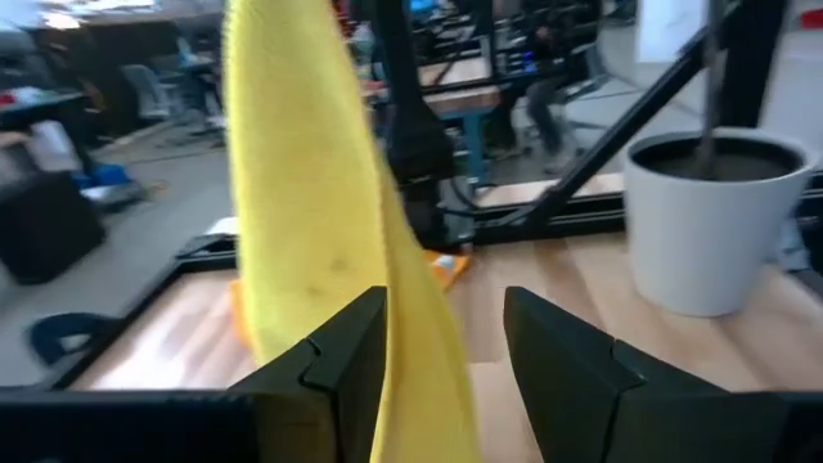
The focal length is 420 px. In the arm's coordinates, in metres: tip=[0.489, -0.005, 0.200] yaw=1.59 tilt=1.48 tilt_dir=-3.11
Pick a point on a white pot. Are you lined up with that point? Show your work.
White pot: at (714, 219)
Spot straight below the gripper: below the picture
Error right in the picture ≈ 0.208 m
Error up in the picture ≈ 0.203 m
Picture right, in the arm's axes = (cos(yaw), sin(yaw)) = (cos(1.59), sin(1.59)) = (-0.019, 1.000)
Picture up, in the arm's axes = (-sin(yaw), cos(yaw)) = (-1.000, -0.019)
Move = error right × picture right + error up × picture up = 0.208 × (-0.019, 1.000) + 0.203 × (-1.000, -0.019) = (-0.207, 0.204) m
New position = tip + move = (0.489, -0.005) + (-0.207, 0.204) = (0.282, 0.199) m
Length of the move = √((-0.207)² + 0.204²) = 0.291 m
Lined up (within 0.02 m)? 0.291 ≥ 0.02, so no
